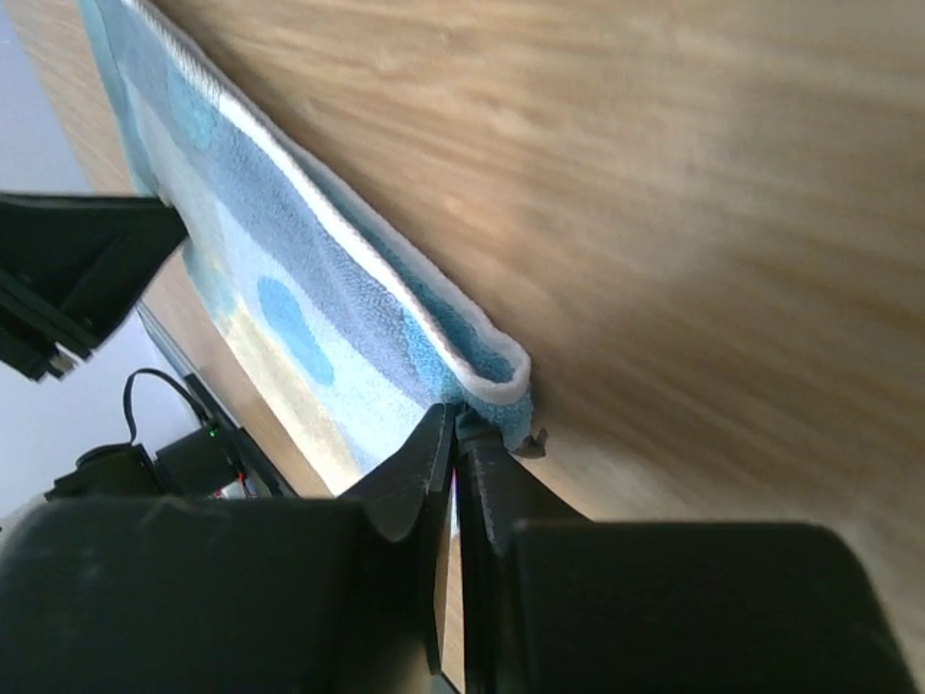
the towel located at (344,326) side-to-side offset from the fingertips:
left 3.4 cm
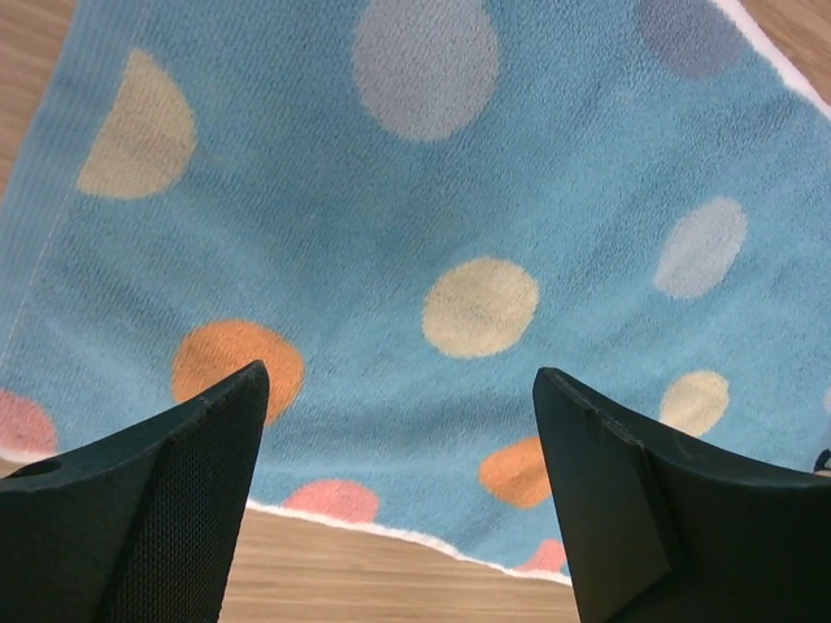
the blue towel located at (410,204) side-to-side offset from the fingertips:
right 0.2 cm
